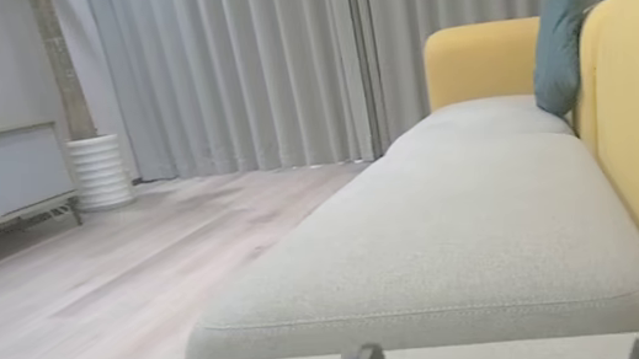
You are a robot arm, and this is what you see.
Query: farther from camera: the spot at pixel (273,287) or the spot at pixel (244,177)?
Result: The spot at pixel (244,177).
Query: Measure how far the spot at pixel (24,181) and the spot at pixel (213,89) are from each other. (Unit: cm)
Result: Approximately 137 centimeters.
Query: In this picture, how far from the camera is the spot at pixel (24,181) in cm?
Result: Approximately 302 centimeters.
